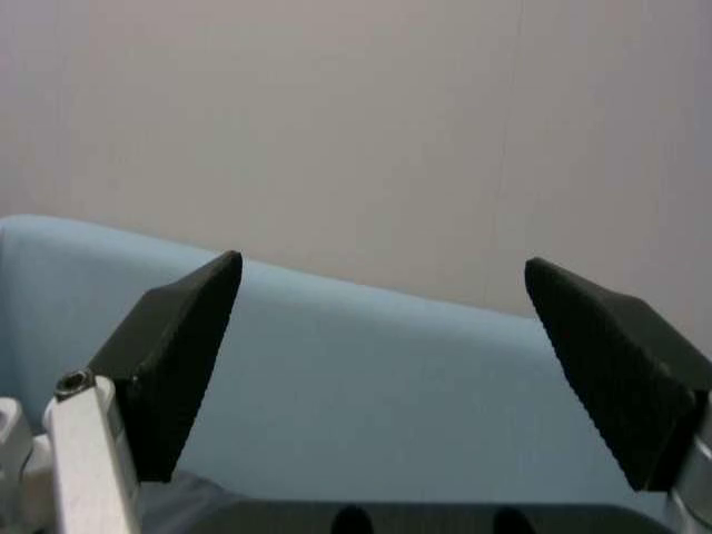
Looking from the camera, how much further away is pixel [397, 108] than pixel [176, 326]? Report lengths in cm.
=> Roughly 36.6 cm
Report the depth value at pixel [229, 206]. Report lengths in cm.
=> Roughly 50.9 cm
Is distance camera to pixel [554, 152] smaller than 67 cm? Return a boolean.
=> True
How far away does pixel [432, 65] sit from the point where this was shot? Report lengths in cm.
=> Roughly 44.0 cm
please estimate depth for pixel [97, 68]
Report lengths in cm.
=> Roughly 53.7 cm
Now find how far pixel [185, 53] is from pixel [554, 152]. Report lengths in cm.
=> Roughly 50.1 cm
How far from the camera would you say pixel [185, 53] is? Report lengths in cm.
=> Roughly 51.4 cm
